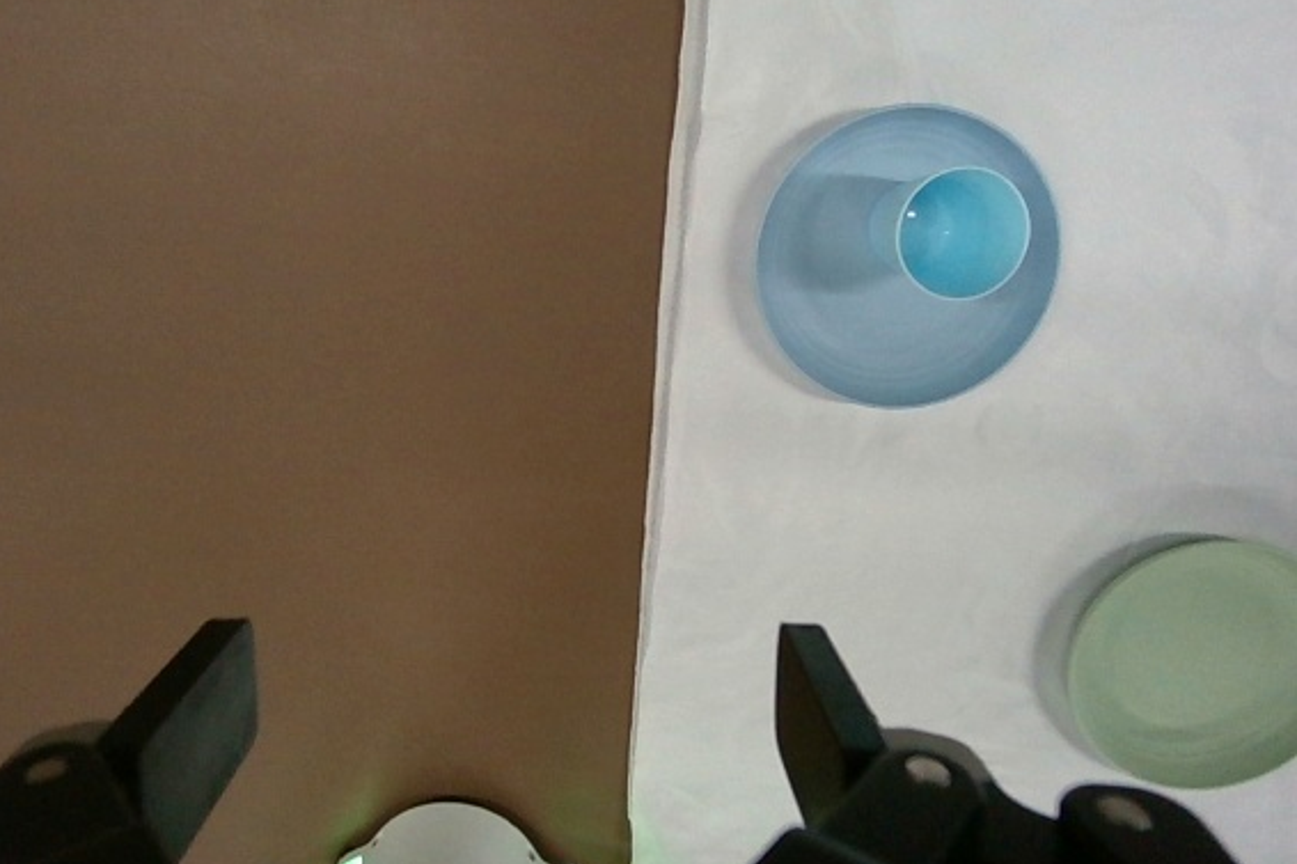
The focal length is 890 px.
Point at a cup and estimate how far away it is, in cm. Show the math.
Location: (954, 228)
Edges: (949, 170), (949, 299)
Size in pixels = 299 − 170 = 129 px
Physical size ≈ 7.9 cm
Distance = focal length × physical size ÷ size in pixels = 890 × 7.9 ÷ 129 = 54.5 cm
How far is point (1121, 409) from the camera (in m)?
0.611
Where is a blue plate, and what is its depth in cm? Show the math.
Location: (867, 335)
Edges: (759, 256), (1057, 256)
Size in pixels = 1057 − 759 = 298 px
Physical size ≈ 19.5 cm
Distance = focal length × physical size ÷ size in pixels = 890 × 19.5 ÷ 298 = 58.2 cm
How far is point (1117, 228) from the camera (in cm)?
58.6
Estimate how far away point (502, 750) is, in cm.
67.7
